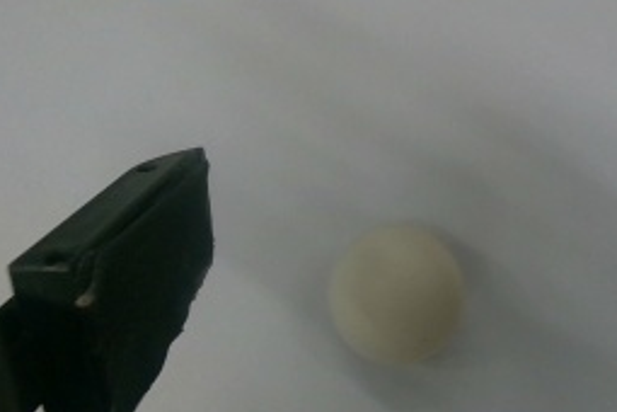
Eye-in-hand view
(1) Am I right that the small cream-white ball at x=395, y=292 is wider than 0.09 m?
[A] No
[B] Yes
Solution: A
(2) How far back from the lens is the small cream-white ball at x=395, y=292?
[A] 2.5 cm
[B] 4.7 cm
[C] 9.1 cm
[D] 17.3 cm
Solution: D
